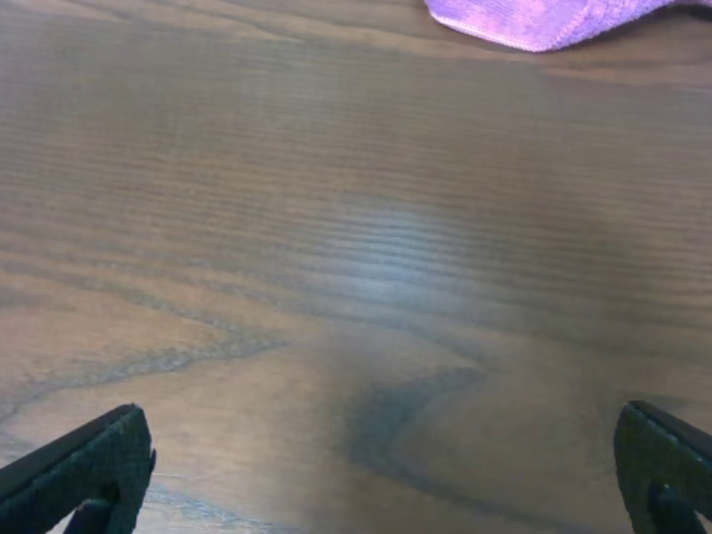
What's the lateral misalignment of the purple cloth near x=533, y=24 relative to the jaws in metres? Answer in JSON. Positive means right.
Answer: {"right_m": 0.090}
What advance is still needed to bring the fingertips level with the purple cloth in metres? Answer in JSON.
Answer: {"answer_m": 0.238}
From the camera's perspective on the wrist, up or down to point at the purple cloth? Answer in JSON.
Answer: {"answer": "up"}
